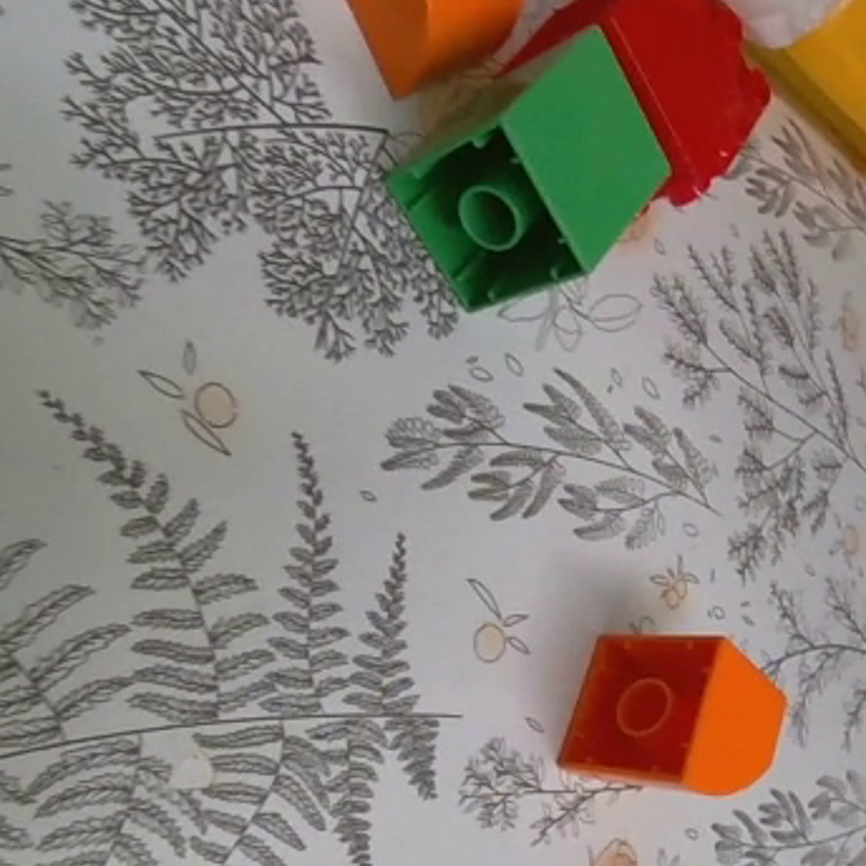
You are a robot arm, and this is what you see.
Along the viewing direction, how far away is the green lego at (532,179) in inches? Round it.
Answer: around 7 inches
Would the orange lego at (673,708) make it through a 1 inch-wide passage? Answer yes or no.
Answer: no
